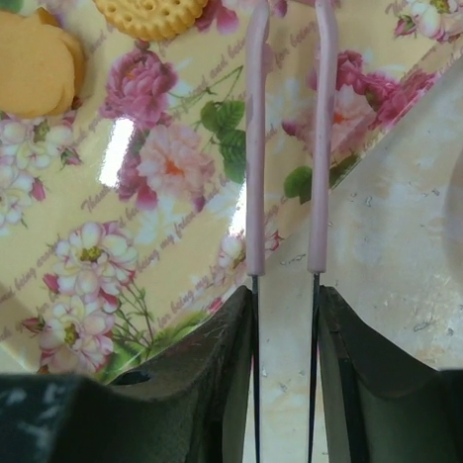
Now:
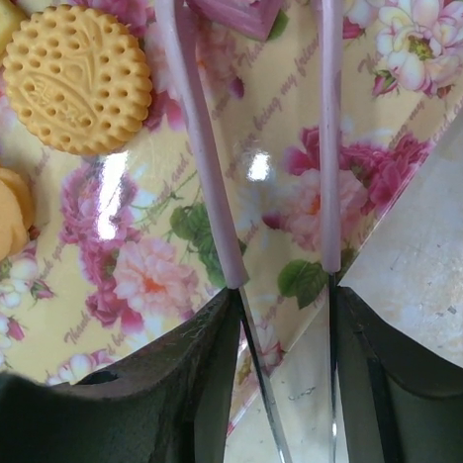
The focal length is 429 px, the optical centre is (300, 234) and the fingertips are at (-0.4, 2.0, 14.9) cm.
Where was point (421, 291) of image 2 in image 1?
[410, 171]
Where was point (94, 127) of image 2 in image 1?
[155, 12]
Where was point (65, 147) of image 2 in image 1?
[126, 26]
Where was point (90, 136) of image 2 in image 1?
[150, 19]
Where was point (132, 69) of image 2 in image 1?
out of view
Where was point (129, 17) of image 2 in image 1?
out of view
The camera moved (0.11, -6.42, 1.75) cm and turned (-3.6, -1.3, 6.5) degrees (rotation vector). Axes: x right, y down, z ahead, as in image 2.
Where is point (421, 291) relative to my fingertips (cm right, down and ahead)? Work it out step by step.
In image 1: (410, 171)
Lens distortion: small
Corrected for the turn = (410, 171) rotated by (3.6, 1.3, -6.5) degrees = (412, 130)
Disparity in y = 130 - 291 = -161 px
Pixels from centre = 130 - 234 = -104 px
Depth = (focal length * move down - pixels from centre * move ahead) / disparity = (429 * (-6.42) - (-104) * 1.75) / (-161) = (-2754.18 - (-182)) / (-161) = -2572.18 / (-161) = 16.0 cm
Right of the camera = (x - centre x) * depth / focal length = (421 - 300) * 16.0 / 429 = 4.5 cm
Down from the camera = (y - centre y) * depth / focal length = (291 - 234) * 16.0 / 429 = 2.1 cm
From the fingertips = (right, down, depth) - fingertips = (4.5, 2.1, 16.0) - (-0.4, 2.0, 14.9) = (4.9, 0.1, 1.1) cm
If I closed now, would that point be between the fingertips? maybe
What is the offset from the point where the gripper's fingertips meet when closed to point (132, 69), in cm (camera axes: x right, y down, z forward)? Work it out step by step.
In image 1: out of view, so can't triangulate
Depth by eye: about 13.3 cm
Right of the camera = (x - centre x) * depth / focal length = (132 - 300) * 13.3 / 429 = -5.2 cm
Down from the camera = (y - centre y) * depth / focal length = (69 - 234) * 13.3 / 429 = -5.1 cm
From the fingertips = (right, down, depth) - fingertips = (-5.2, -5.1, 13.3) - (-0.4, 2.0, 14.9) = (-4.8, -7.1, -1.6) cm
If I closed now, would that point be between the fingertips? no
